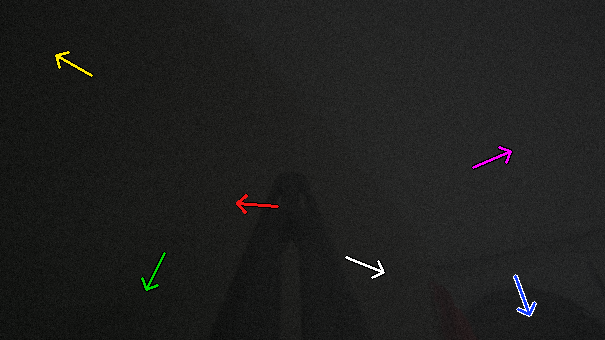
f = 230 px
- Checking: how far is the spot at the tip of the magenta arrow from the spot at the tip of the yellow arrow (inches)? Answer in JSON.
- {"answer_in": 38.5}
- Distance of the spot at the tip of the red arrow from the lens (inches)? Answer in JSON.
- {"answer_in": 8.3}
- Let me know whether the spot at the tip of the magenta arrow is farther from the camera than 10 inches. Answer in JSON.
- {"answer": true}
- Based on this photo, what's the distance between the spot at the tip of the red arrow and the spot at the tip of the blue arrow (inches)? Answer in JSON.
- {"answer_in": 52.8}
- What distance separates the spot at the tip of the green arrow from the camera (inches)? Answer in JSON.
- {"answer_in": 5.5}
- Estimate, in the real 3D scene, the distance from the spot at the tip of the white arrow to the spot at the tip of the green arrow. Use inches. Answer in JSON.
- {"answer_in": 13.0}
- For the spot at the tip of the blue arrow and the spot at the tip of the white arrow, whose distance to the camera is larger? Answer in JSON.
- {"answer": "spot at the tip of the blue arrow"}
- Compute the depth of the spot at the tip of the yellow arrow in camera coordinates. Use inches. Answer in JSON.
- {"answer_in": 5.9}
